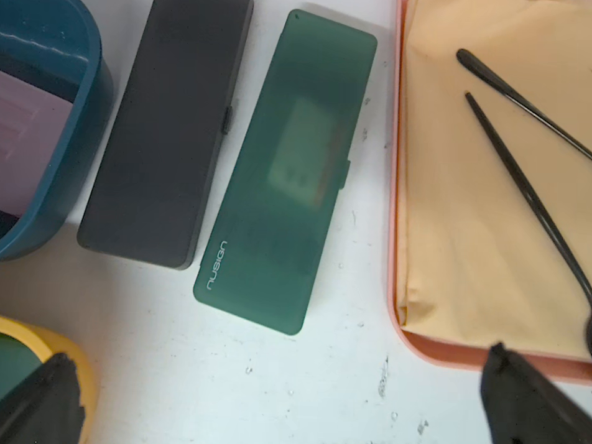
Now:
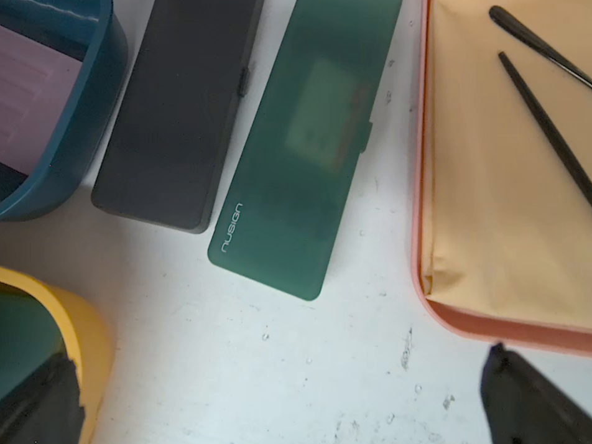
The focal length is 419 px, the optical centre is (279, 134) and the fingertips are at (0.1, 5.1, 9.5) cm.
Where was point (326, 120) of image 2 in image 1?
[306, 158]
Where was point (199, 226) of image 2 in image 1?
[185, 262]
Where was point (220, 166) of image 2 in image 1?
[204, 203]
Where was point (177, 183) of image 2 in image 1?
[163, 220]
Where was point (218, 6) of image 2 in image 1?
[203, 47]
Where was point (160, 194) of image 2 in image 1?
[147, 231]
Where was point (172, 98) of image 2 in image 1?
[158, 137]
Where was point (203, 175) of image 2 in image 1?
[188, 211]
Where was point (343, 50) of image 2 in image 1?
[322, 91]
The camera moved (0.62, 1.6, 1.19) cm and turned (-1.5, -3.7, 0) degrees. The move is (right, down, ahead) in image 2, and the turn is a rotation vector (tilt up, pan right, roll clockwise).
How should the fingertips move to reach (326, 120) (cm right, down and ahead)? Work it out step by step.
In image 1: (306, 158)
Lens distortion: small, but non-square pixels can throw off triangulation
Estimated depth ≈ 26.5 cm
Right of the camera = (x − centre x) × depth ÷ focal length = (326 − 279) × 26.5 ÷ 419 = 3.0 cm
Down from the camera = (y − centre y) × depth ÷ focal length = (120 − 134) × 26.5 ÷ 419 = -0.9 cm
Offset = (right, down, depth) − fingertips = (3.0, -0.9, 26.5) − (0.1, 5.1, 9.5) = (2.9, -6.0, 17.0) cm
Would the fingertips close on that exact spot? no
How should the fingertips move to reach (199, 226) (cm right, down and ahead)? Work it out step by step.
In image 1: (185, 262)
Lens distortion: small, but non-square pixels can throw off triangulation
Estimated depth ≈ 24.7 cm
Right of the camera ≈ -4.7 cm
Down from the camera ≈ 5.0 cm
Offset = (right, down, depth) − fingertips = (-4.7, 5.0, 24.7) − (0.1, 5.1, 9.5) = (-4.8, -0.1, 15.2) cm
Would the fingertips close on that exact spot? no
